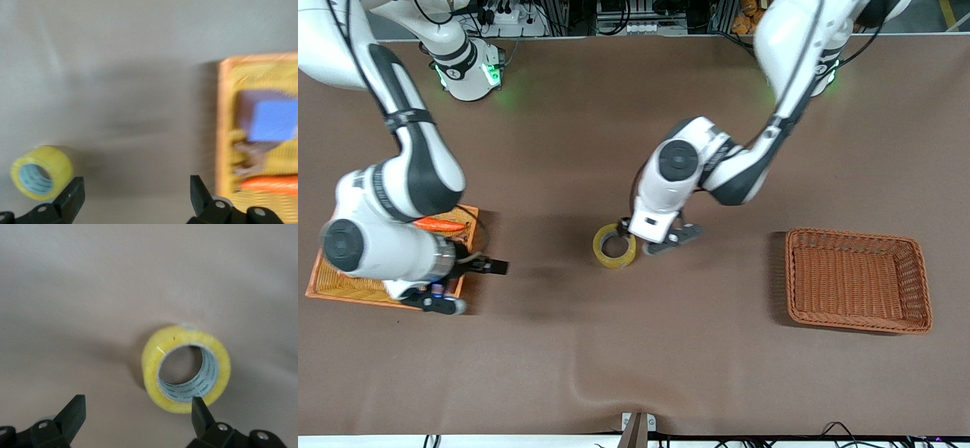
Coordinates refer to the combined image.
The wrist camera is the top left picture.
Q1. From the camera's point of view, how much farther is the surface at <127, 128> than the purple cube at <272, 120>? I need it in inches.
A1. 4.6 inches

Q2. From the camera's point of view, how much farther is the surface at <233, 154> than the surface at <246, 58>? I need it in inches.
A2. 3.8 inches

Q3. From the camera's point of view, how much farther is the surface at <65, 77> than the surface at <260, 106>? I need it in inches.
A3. 4.2 inches

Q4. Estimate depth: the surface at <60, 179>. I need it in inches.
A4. 15.1 inches

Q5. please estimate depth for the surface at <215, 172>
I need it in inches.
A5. 14.2 inches

